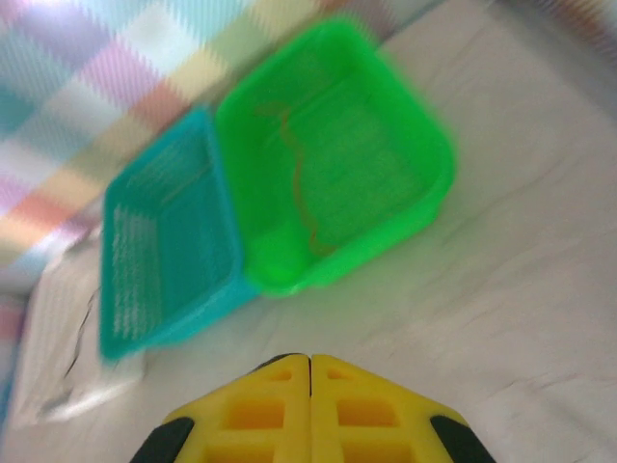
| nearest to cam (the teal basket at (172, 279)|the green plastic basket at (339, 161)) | the green plastic basket |
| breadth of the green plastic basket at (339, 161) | 251 millimeters |
